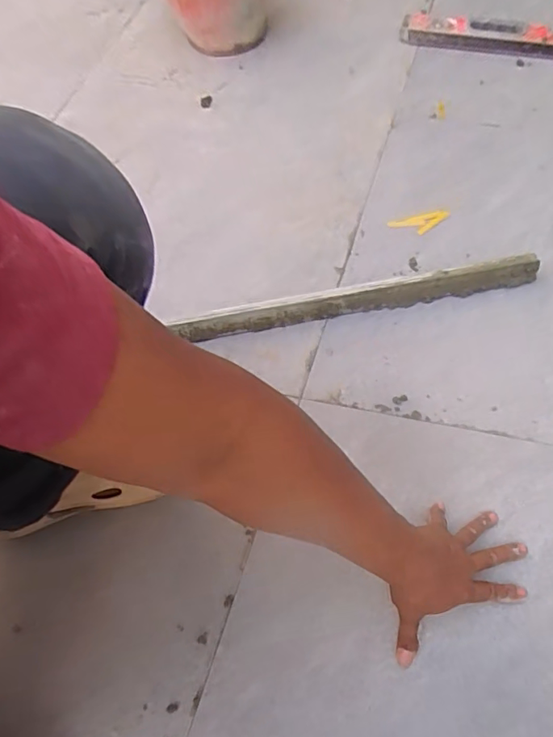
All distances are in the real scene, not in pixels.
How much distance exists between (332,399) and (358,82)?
67.1 cm

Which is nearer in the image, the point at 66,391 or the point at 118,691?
the point at 66,391

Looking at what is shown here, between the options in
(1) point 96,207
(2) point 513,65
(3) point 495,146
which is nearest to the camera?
(1) point 96,207

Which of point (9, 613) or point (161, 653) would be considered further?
point (9, 613)

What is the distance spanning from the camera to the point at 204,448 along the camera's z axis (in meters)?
0.272

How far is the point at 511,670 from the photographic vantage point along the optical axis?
427 millimetres

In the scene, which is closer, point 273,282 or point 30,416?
point 30,416

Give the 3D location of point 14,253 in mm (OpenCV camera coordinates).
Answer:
(-89, -37, 216)

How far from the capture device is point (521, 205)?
78.2cm

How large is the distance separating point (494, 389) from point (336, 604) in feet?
1.092

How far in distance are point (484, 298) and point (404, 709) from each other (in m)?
0.538

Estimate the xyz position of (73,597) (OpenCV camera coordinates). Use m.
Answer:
(-0.215, 0.256, 0.571)

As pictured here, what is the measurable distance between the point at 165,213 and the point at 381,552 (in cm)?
68.1

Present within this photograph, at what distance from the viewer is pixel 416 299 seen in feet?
2.313

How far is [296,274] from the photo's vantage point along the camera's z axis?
77.3cm

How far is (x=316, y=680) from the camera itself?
1.529 feet

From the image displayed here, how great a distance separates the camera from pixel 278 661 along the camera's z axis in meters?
0.484

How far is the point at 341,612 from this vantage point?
0.492m

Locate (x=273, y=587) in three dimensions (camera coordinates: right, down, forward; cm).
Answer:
(-0.1, 23.8, 52.4)

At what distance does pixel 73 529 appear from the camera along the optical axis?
619 millimetres

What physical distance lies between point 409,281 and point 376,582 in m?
0.401

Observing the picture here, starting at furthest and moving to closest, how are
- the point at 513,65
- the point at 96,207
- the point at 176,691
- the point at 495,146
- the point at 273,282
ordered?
the point at 513,65 > the point at 495,146 > the point at 273,282 > the point at 176,691 > the point at 96,207

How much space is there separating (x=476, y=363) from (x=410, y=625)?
0.352 meters
